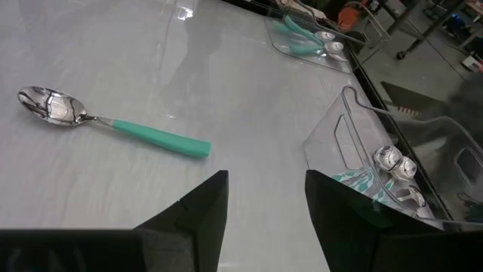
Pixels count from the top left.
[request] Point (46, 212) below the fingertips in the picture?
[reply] Yes.
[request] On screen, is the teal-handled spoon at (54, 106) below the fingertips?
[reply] No.
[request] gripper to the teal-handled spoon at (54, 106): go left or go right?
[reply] Left.
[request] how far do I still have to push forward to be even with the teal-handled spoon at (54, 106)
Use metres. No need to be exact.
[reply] About 0.14 metres.
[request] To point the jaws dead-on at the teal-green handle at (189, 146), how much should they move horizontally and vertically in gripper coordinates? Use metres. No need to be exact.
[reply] Left: 0.07 metres, then down: 0.05 metres.
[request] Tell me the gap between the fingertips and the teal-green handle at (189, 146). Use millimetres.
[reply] About 185 millimetres.
